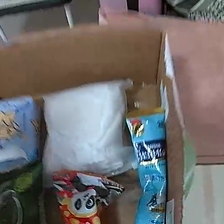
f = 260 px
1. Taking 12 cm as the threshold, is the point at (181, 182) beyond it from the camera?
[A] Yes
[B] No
A
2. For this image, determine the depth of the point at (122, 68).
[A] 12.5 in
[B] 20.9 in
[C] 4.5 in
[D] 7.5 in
A
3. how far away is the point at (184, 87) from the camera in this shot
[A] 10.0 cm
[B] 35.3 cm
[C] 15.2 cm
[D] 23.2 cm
B
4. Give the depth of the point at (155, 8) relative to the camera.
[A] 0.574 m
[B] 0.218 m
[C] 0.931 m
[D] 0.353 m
C
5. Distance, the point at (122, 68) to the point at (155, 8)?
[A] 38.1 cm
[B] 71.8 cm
B
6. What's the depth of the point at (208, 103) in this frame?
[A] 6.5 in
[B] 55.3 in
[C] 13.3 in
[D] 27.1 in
C
